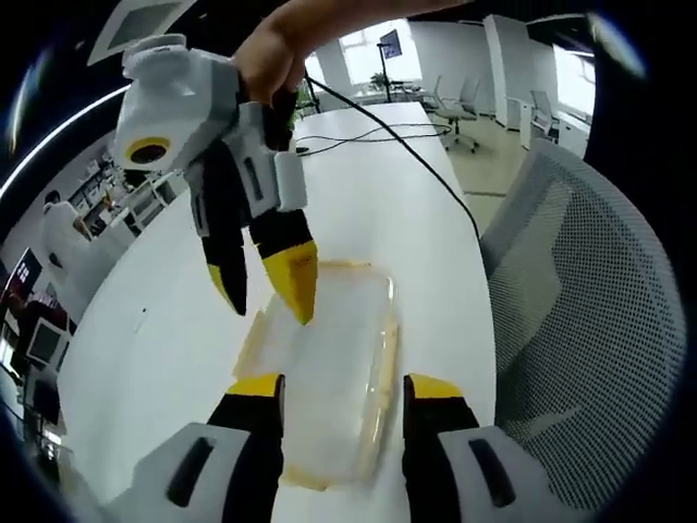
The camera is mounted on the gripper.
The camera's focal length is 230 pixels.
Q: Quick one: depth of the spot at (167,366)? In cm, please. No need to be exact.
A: ~24 centimeters
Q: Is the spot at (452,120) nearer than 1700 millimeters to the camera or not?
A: no
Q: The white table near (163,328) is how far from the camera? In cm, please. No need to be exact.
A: ~30 centimeters
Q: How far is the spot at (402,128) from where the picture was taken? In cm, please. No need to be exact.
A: ~75 centimeters
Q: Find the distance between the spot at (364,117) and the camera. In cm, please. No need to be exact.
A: ~105 centimeters
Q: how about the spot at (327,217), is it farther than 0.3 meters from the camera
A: yes
